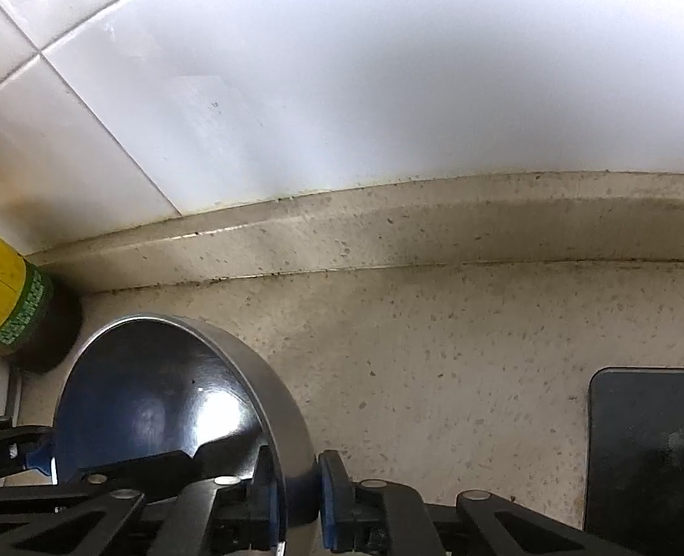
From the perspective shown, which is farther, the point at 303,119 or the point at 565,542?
the point at 303,119

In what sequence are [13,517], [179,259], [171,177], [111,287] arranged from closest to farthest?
1. [13,517]
2. [171,177]
3. [179,259]
4. [111,287]

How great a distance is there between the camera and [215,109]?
0.192m

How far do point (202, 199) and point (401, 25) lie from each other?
142mm

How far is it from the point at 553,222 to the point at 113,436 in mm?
204

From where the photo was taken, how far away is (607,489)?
14.3cm

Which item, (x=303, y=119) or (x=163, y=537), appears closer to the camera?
(x=163, y=537)

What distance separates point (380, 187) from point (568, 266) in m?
0.096

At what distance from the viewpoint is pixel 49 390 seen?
0.282m

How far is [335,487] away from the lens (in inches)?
3.97

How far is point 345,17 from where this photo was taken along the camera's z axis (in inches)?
5.90

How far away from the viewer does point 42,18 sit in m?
0.150

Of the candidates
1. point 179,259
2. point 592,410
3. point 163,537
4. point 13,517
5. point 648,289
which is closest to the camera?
point 163,537

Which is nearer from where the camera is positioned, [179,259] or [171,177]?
[171,177]

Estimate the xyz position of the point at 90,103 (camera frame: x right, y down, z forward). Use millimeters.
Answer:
(-115, -88, 192)

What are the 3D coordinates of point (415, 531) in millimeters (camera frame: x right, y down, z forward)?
(14, 43, 72)

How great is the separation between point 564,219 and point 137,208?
22.5 cm

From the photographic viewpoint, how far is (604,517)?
0.137 m

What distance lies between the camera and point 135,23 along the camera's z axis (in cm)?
15.6

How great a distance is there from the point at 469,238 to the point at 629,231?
0.076m

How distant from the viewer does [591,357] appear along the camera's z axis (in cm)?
18.0

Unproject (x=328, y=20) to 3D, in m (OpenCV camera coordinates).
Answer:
(-0.003, -0.092, 0.151)

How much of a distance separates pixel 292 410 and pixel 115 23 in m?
0.163
